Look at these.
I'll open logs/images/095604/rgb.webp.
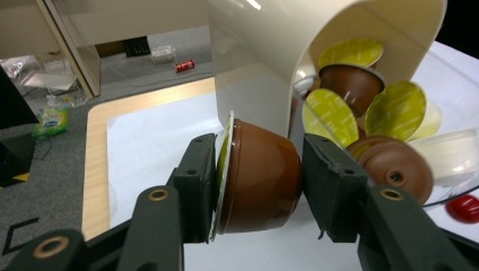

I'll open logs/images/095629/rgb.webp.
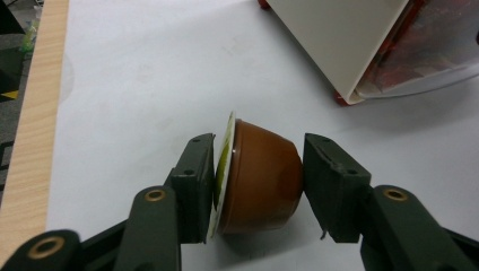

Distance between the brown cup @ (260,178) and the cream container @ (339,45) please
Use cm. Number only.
9

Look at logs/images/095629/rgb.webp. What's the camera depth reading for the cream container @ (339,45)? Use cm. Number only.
13

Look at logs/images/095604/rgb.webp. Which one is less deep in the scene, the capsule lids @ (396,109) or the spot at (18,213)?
capsule lids @ (396,109)

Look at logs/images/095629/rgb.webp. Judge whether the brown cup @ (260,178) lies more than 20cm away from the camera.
No

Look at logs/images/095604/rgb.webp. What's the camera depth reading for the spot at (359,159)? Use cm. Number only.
13

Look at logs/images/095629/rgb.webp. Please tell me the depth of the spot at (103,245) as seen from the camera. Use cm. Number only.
6

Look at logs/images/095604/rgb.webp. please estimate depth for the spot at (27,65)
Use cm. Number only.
174

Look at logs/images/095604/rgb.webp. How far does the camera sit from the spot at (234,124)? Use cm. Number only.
9

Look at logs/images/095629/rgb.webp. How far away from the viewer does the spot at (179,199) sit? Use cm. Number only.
7

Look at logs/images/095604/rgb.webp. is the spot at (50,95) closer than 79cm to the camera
No

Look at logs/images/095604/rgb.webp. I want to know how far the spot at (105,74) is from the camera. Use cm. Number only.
172

